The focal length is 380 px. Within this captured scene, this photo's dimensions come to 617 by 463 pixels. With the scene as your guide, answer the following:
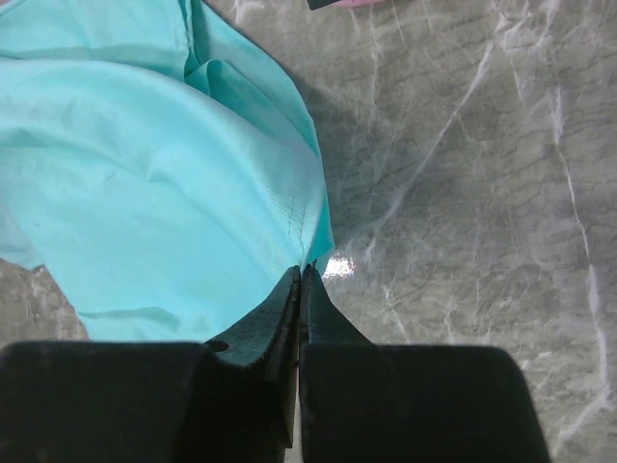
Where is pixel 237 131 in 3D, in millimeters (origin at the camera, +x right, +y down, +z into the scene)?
(-48, -59, 229)

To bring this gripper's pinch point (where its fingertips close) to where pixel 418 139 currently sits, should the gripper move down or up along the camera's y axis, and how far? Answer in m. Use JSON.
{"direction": "up", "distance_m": 0.078}

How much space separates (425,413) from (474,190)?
0.784ft

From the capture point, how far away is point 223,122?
23.3 centimetres

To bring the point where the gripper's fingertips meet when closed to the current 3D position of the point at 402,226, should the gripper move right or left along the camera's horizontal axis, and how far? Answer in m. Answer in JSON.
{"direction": "right", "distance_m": 0.066}

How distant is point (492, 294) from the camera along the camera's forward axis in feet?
0.85

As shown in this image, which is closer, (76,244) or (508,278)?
(508,278)

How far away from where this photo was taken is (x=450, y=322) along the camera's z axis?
274 mm

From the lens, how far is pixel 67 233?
0.33 metres

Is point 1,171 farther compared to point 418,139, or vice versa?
point 1,171

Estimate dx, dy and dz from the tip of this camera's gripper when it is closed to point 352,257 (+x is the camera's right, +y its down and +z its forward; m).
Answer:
(0.033, 0.002, 0.138)

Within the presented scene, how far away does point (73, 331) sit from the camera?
43.0 centimetres

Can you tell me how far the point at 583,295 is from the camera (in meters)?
0.24

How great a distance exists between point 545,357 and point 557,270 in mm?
63

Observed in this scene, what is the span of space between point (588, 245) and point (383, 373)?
25.7 cm

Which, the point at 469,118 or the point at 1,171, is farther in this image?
the point at 1,171

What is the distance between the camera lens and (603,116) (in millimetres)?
212

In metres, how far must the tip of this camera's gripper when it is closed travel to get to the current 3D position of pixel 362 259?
0.14

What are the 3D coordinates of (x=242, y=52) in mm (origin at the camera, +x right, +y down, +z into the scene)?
(-53, -128, 273)

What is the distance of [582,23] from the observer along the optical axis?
205 millimetres

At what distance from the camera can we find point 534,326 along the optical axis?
25.4 cm

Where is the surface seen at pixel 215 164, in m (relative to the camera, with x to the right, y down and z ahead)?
(-0.065, -0.042, 0.246)

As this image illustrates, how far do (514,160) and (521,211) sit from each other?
0.03m

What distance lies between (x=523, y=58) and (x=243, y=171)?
177mm

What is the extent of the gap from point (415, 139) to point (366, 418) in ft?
0.79

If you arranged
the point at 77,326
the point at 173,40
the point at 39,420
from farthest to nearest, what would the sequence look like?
the point at 77,326 → the point at 173,40 → the point at 39,420

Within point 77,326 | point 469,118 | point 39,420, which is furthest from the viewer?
point 77,326
